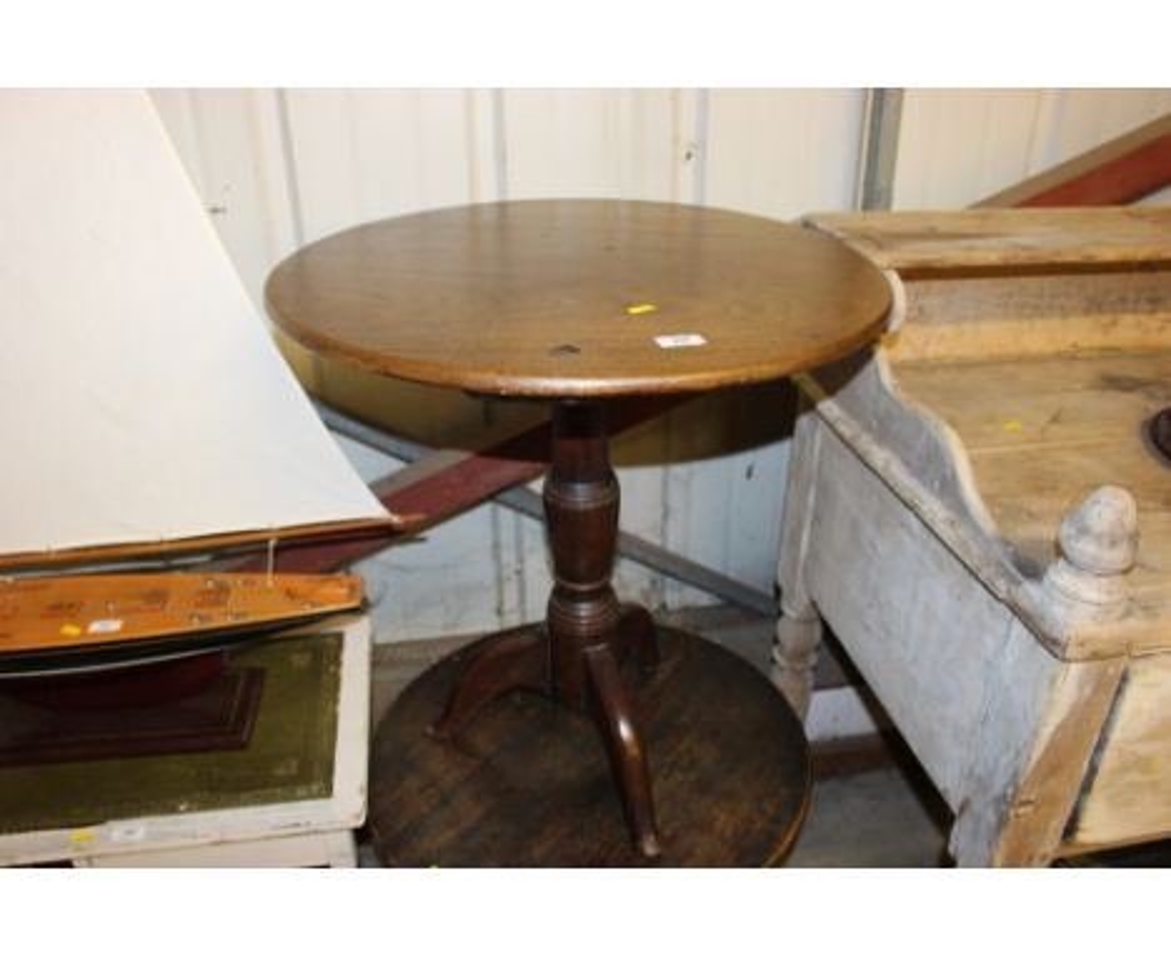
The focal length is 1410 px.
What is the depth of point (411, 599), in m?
2.30
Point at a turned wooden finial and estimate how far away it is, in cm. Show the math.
Location: (1097, 551)
Edge pixels: (1082, 601), (1114, 486)
Size in pixels = √((1114 − 1082)² + (601 − 486)²) = 119 px
True size ≈ 11.0 cm
Depth = focal length × true size ÷ size in pixels = 1410 × 11.0 ÷ 119 = 130.3 cm
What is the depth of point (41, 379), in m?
1.60
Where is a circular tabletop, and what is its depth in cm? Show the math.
Location: (581, 296)
Edge pixels: (266, 291), (887, 301)
Size in pixels = √((887 − 266)² + (301 − 291)²) = 621 px
True size ≈ 64.6 cm
Depth = focal length × true size ÷ size in pixels = 1410 × 64.6 ÷ 621 = 146.7 cm
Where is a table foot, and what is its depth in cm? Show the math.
Location: (624, 747)
Edge pixels: (596, 646), (651, 857)
Size in pixels = √((651 − 596)² + (857 − 646)²) = 218 px
True size ≈ 26.4 cm
Depth = focal length × true size ÷ size in pixels = 1410 × 26.4 ÷ 218 = 170.8 cm
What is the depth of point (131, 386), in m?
1.64
